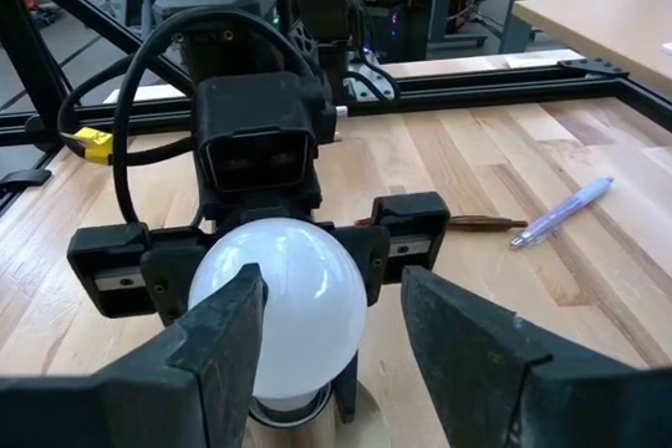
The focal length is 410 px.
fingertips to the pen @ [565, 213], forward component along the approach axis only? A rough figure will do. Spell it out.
twenty-two centimetres
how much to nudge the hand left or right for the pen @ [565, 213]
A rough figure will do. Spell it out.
twenty-one centimetres to the right
